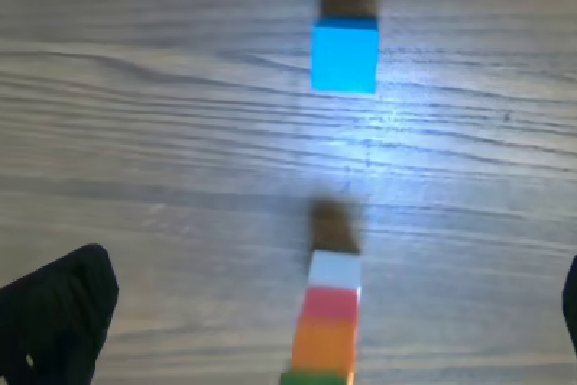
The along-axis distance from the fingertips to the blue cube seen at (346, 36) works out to 4.7 in.
